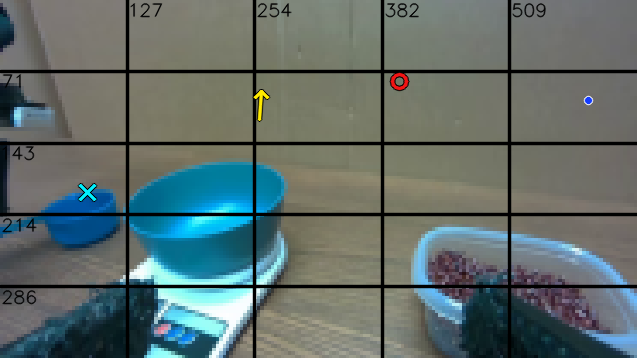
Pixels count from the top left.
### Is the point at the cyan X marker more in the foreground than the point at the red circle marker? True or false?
true

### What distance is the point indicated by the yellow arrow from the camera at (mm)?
about 666 mm

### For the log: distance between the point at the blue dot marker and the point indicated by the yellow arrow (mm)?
about 560 mm

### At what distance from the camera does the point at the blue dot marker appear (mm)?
about 484 mm

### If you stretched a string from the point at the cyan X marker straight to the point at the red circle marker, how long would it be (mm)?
about 537 mm

